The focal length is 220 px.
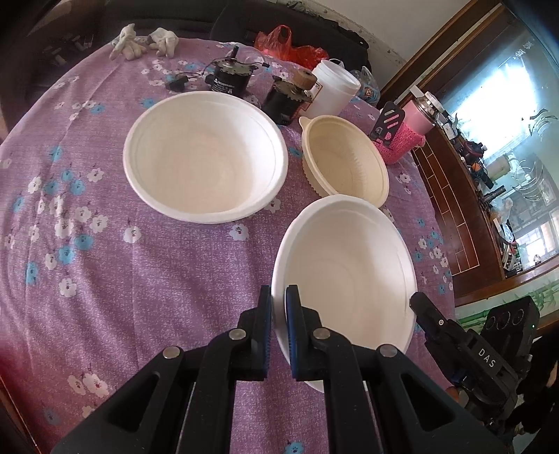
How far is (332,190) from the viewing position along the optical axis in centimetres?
22.8

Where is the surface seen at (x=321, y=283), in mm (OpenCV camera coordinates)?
(34, 38, 166)

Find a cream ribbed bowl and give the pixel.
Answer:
(346, 164)

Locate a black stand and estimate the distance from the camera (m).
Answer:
(388, 122), 0.306 m

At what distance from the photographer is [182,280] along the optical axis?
17.0 centimetres

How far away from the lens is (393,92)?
118.3 centimetres

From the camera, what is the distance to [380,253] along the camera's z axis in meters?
0.180

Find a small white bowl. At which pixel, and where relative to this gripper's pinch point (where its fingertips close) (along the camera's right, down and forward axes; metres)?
(346, 265), offset (0.059, -0.008, 0.048)

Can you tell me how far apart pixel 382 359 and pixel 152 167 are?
214 millimetres

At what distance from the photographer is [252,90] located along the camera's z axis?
1.053 ft

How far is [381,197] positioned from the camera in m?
0.271

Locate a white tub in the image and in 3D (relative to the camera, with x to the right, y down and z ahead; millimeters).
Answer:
[334, 91], at (89, -233, 283)

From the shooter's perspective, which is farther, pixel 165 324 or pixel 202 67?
pixel 202 67

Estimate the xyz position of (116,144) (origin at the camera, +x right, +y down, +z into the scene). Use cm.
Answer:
(-19.1, -10.7, 18.2)

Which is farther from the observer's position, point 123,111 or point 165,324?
point 123,111

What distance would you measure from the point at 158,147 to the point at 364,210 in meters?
0.199

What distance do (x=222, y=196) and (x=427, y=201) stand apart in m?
0.453

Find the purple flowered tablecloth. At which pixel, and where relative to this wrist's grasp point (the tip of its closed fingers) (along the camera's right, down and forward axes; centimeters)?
(105, 279), offset (-15.0, 0.4, 0.8)

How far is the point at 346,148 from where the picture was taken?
30.6cm

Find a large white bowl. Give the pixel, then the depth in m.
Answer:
(206, 161), 0.218 m

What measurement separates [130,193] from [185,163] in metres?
0.067

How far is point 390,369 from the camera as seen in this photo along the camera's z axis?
2.15 inches

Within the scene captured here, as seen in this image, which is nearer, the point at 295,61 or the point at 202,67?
the point at 202,67
